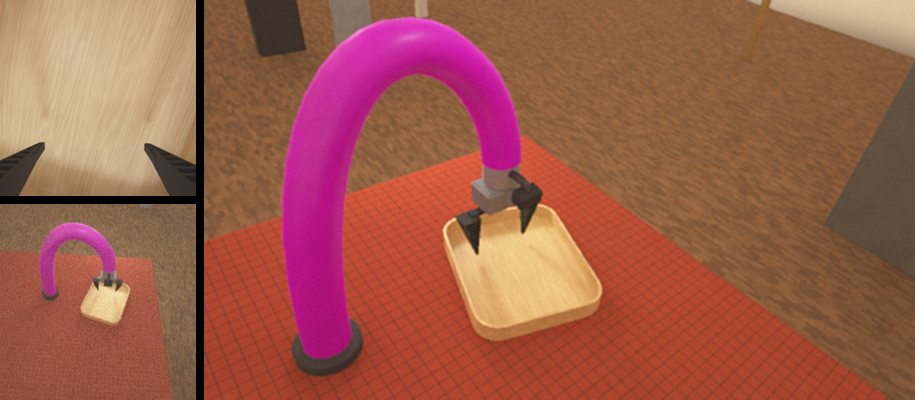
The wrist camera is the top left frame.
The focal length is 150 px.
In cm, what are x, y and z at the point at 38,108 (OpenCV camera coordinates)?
(-6.1, 1.1, 14.8)

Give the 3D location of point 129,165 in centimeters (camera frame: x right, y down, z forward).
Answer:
(3.2, 7.0, 15.7)

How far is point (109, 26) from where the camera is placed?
140mm

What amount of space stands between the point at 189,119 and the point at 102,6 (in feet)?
0.449

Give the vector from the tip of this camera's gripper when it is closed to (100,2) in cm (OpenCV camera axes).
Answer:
(0.6, -13.3, -0.2)

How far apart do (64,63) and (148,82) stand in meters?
0.084

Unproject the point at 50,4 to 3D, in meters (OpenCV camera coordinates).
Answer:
(-0.044, -0.087, 0.136)

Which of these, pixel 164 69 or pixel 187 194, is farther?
pixel 164 69

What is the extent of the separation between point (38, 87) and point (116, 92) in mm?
78

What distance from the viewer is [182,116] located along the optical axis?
151 mm

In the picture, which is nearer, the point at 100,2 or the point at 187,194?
the point at 187,194

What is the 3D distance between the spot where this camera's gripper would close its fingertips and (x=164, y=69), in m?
0.099

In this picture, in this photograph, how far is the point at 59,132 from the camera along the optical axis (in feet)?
0.497

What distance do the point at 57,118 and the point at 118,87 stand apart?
0.225ft

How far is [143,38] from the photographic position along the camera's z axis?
142mm

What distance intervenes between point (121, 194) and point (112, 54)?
0.146 metres

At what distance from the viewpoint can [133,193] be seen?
0.528 ft

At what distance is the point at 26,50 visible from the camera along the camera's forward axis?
0.463ft

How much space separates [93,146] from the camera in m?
0.154

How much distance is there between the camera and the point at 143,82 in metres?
0.147

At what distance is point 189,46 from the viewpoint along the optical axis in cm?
14.3

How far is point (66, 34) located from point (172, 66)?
106 millimetres
